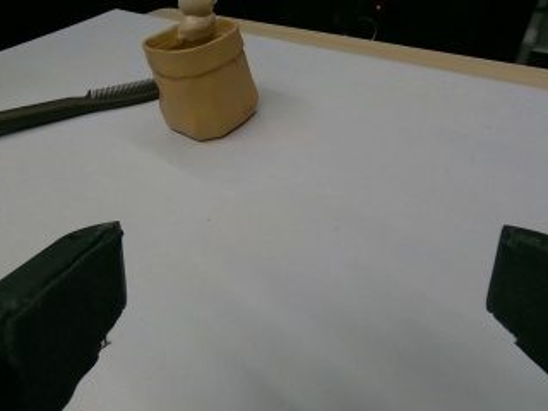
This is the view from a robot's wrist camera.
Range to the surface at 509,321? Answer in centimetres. 8.1 centimetres.
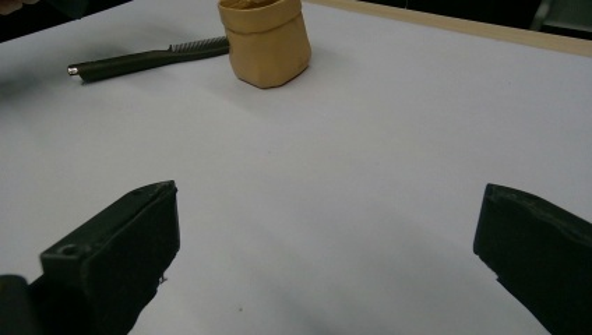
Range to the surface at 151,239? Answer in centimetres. 7.4 centimetres.
